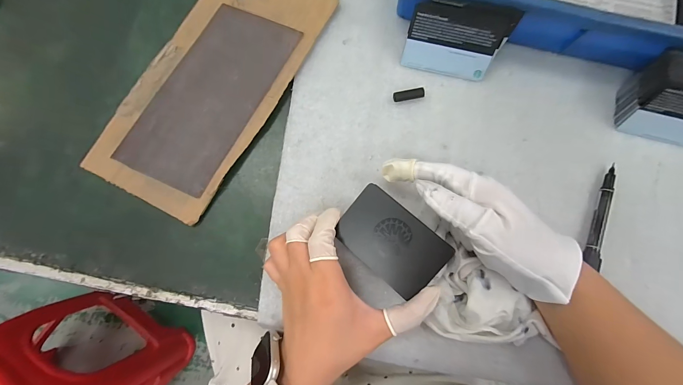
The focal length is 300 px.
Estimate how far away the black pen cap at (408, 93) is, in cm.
30.1
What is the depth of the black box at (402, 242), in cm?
23.9
